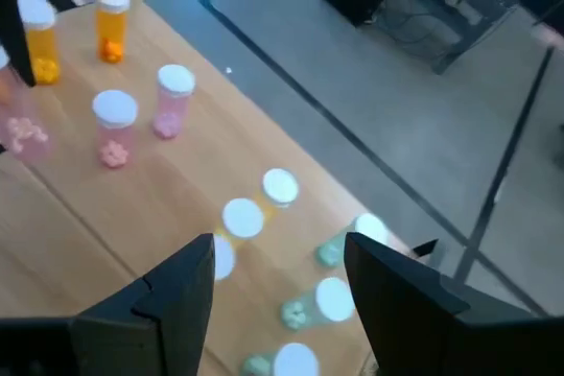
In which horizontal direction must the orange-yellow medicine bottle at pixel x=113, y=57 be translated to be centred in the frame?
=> right
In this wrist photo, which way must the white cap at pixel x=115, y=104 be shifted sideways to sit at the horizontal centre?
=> right
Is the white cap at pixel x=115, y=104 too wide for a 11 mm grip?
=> yes
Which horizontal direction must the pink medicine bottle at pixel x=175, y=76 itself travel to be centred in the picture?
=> right
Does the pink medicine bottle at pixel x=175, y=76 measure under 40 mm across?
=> yes
